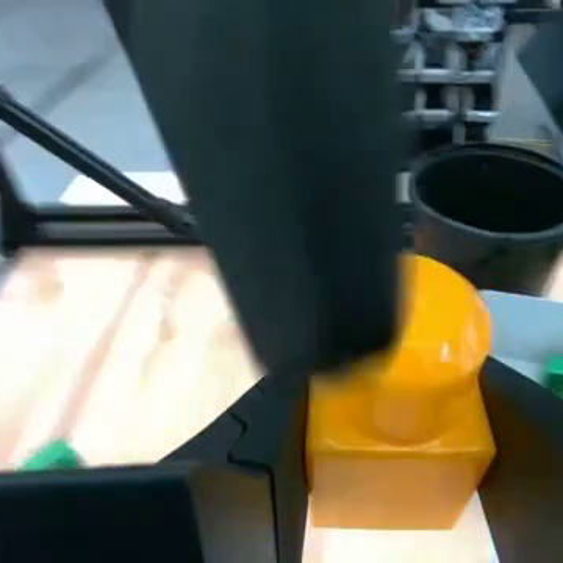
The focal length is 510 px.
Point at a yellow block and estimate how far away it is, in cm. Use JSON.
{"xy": [399, 448], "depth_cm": 8.0}
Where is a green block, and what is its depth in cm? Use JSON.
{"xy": [63, 454], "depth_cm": 40.1}
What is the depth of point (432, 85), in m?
2.089
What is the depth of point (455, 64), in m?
2.030
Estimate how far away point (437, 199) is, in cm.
55.4
